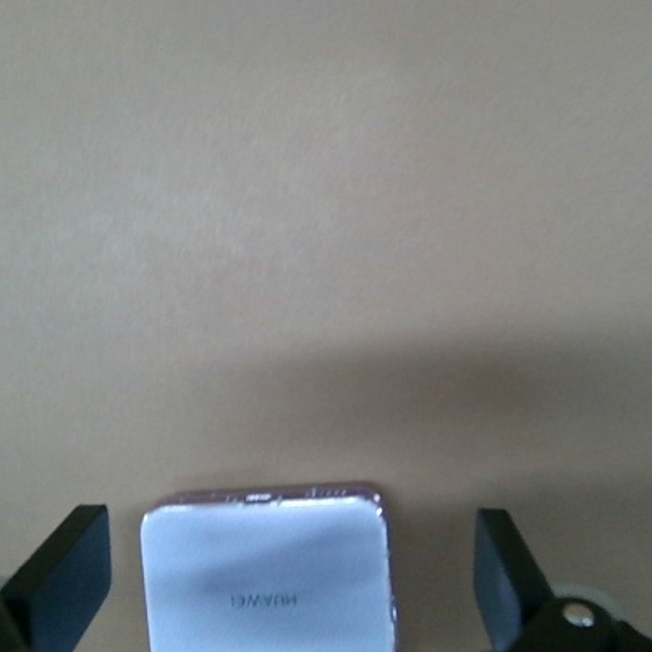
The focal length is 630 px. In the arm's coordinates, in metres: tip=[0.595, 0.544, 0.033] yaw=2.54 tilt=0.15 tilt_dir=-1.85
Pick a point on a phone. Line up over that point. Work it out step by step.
Phone: at (267, 581)
Going straight down, the gripper lands at: (305, 499)
Gap right in the image ≈ -0.012 m
Gap up in the image ≈ -0.024 m
Image right, in the arm's axes = (cos(yaw), sin(yaw)) = (cos(2.54), sin(2.54)) = (-0.824, 0.566)
Image up, in the arm's axes = (-sin(yaw), cos(yaw)) = (-0.566, -0.824)
Move = gap right × image right + gap up × image up = -0.012 × (-0.824, 0.566) + (-0.024) × (-0.566, -0.824) = (0.023, 0.013) m
Goal = tip + move = (0.595, 0.544) + (0.023, 0.013) = (0.618, 0.557) m
Length of the move = √(0.023² + 0.013²) = 0.026 m
Already lined up (within 0.02 m)? 0.026 ≥ 0.02, so no
